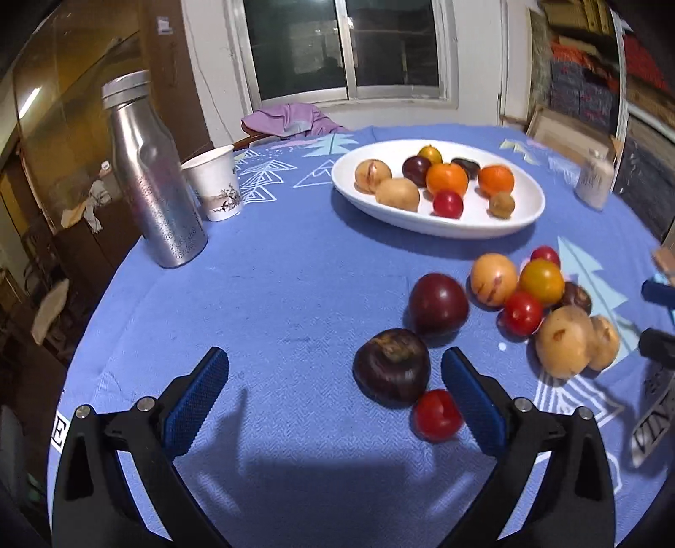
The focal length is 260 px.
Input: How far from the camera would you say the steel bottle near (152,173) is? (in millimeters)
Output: around 187 millimeters
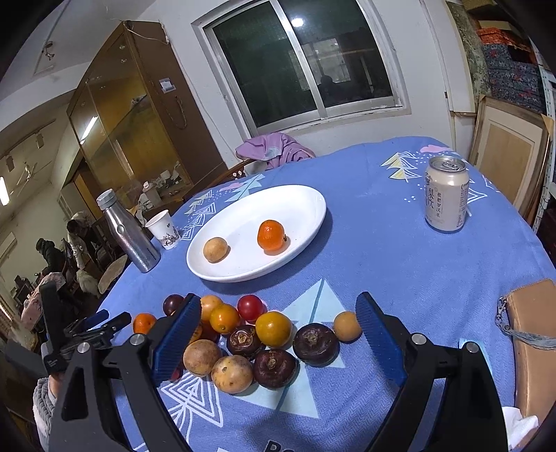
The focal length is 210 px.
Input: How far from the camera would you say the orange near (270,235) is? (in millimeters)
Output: around 304 millimeters
